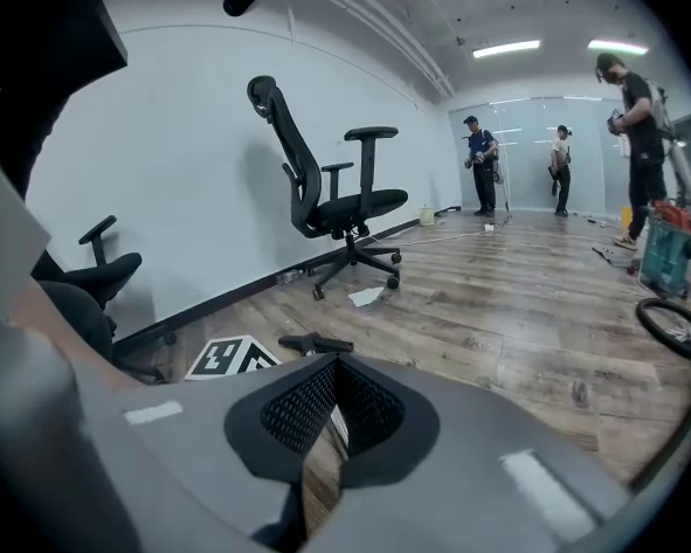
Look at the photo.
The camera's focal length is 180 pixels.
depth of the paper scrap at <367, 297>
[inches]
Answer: Approximately 31.6in.
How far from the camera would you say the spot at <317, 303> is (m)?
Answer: Estimated at 0.836m.
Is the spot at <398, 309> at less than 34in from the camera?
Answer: yep
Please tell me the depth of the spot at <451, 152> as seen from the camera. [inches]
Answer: Roughly 120.1in.
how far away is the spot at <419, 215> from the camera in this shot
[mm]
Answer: I'd say 2483mm.
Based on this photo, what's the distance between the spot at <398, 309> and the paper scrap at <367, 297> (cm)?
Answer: Close to 17.1cm.
